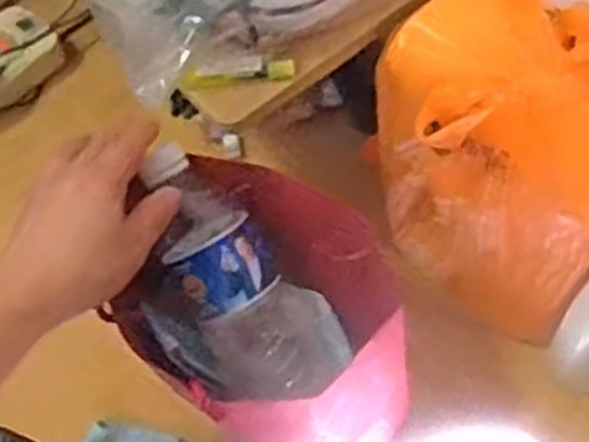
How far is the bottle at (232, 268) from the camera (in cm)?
57.1
